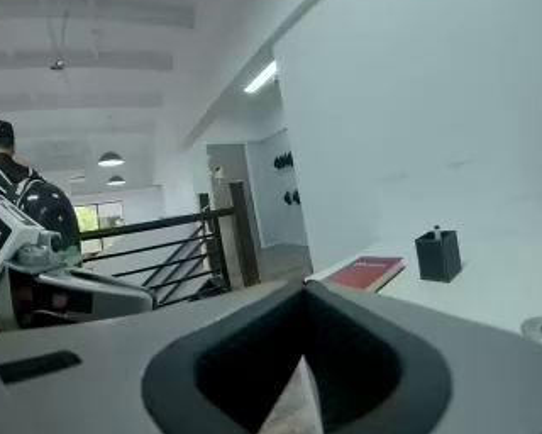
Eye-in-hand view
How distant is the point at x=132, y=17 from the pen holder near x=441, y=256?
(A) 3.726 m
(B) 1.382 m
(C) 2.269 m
(A)
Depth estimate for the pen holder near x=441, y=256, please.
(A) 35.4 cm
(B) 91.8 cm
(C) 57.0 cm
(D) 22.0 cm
(C)
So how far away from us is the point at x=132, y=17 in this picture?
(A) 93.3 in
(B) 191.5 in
(A)
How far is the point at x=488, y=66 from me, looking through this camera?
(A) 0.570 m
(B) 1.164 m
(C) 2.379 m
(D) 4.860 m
(A)
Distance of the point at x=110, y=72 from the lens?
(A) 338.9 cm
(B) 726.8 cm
(A)
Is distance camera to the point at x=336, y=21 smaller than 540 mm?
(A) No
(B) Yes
(A)
